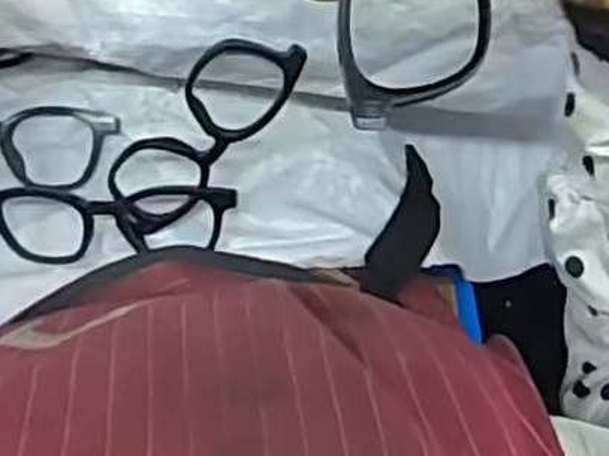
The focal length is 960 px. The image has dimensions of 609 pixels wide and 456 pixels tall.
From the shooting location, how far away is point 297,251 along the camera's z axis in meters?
0.542

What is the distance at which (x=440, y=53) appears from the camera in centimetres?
51.0

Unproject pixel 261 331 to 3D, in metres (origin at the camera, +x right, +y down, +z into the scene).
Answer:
(-0.014, 0.036, 0.344)

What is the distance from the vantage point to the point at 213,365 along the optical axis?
13.30 inches

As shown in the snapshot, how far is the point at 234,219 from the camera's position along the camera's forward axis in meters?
0.542

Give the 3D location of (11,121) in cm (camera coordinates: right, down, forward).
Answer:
(-16.6, -6.2, 56.3)

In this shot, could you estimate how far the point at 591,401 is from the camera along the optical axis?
0.405 m

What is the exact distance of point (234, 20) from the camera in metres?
0.478

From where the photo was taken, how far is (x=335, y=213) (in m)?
0.554

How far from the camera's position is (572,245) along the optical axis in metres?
0.390

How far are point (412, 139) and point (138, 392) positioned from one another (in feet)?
1.411

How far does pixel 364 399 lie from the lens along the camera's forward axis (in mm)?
315

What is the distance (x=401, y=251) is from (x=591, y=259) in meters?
0.179

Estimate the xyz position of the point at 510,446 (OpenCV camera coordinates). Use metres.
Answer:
(0.067, 0.070, 0.312)
